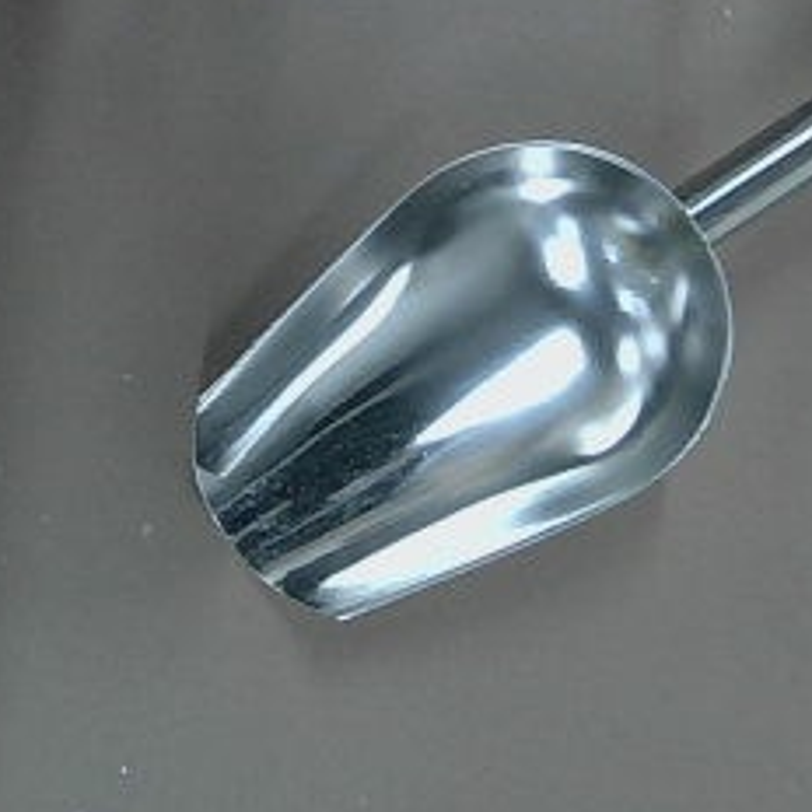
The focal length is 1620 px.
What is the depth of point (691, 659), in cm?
44.4
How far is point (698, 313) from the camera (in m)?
0.415
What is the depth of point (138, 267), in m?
0.450
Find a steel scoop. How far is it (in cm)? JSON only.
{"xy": [474, 376], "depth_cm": 42.5}
